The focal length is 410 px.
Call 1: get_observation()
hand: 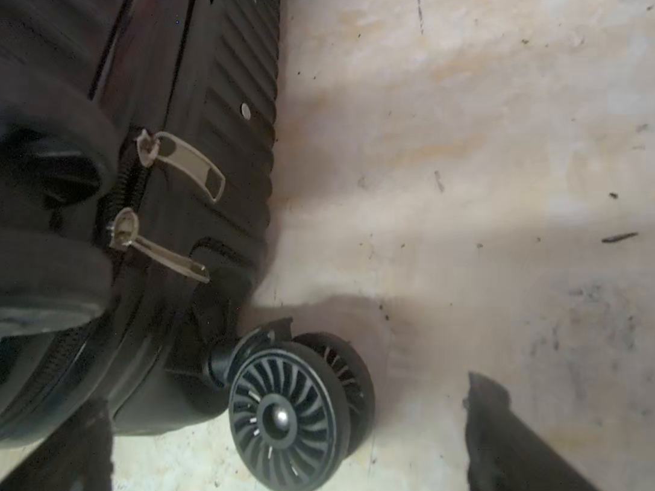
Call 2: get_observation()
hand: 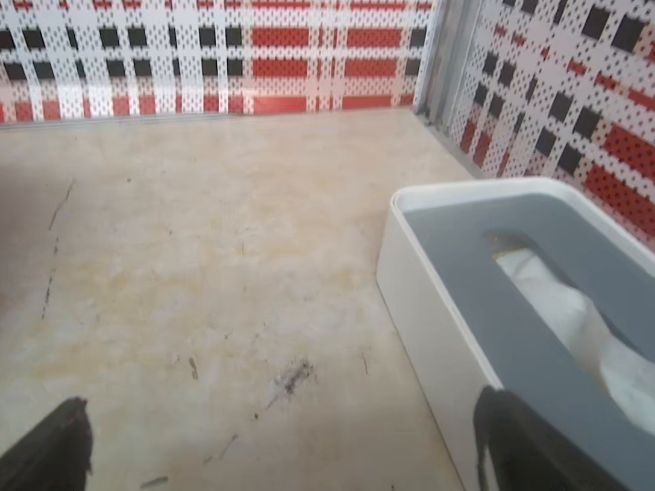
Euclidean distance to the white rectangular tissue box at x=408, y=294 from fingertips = 6 in
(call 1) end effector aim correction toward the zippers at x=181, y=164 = left: 2 in; up: 1 in
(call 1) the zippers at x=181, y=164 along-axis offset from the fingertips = 4 in
